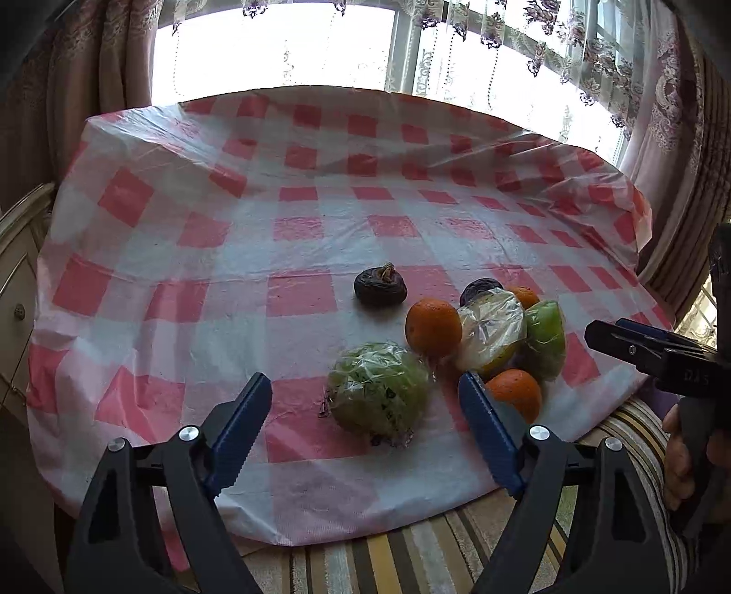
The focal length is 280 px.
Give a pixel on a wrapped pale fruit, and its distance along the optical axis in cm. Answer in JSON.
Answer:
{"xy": [491, 329], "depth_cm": 17.1}

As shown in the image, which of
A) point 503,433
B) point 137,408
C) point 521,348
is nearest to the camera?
point 503,433

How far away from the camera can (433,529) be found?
0.107 m

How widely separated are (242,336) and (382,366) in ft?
0.359

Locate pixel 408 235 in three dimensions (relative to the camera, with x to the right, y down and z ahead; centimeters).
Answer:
(4.8, -7.9, 31.8)

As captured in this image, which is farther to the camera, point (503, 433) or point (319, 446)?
point (319, 446)

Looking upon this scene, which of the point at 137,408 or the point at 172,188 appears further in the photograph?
the point at 172,188

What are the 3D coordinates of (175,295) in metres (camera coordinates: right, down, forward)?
(-0.168, -0.007, 0.206)

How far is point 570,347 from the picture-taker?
0.213 metres

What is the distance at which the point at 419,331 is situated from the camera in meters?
0.176

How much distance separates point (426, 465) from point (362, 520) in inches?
1.90

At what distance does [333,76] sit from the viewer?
1.636ft

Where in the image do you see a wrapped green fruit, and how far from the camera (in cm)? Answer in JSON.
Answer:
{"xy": [379, 389], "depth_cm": 13.4}

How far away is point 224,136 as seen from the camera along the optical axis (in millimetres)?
379

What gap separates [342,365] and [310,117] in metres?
0.506

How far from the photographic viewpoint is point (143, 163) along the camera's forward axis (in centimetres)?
21.7

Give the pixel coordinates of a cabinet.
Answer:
[18, 297]

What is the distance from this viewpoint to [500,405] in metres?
0.087

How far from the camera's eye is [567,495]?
0.364 ft

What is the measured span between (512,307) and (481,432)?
0.356 ft

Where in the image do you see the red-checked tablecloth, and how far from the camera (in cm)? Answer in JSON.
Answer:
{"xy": [297, 229], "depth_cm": 30.4}
